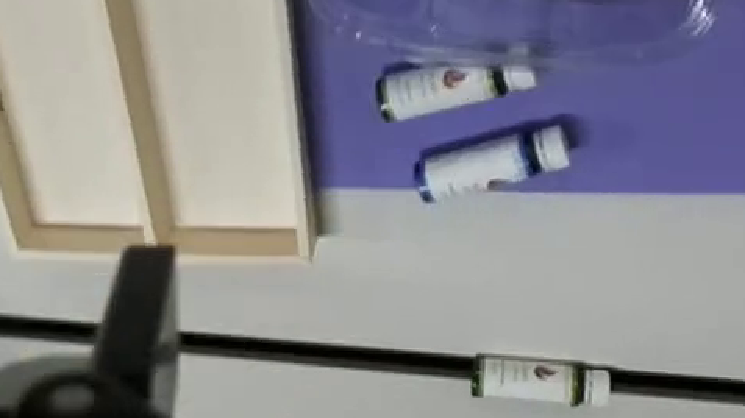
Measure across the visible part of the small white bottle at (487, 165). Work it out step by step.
True span ≈ 7.9 cm
Edges: (417, 182), (569, 146)
Span in pixels = sqrt((569 - 417)^2 + (182 - 146)^2) = 156 px
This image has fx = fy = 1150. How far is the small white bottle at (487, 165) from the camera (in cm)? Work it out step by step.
Distance = focal length * true span / span in pixels = 1150 * 7.9 / 156 = 58.2 cm
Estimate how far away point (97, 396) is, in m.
0.116
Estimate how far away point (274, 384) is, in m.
0.733
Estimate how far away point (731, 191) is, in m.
0.596
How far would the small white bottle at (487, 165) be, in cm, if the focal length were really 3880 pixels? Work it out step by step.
Distance = focal length * true span / span in pixels = 3880 * 7.9 / 156 = 196.5 cm
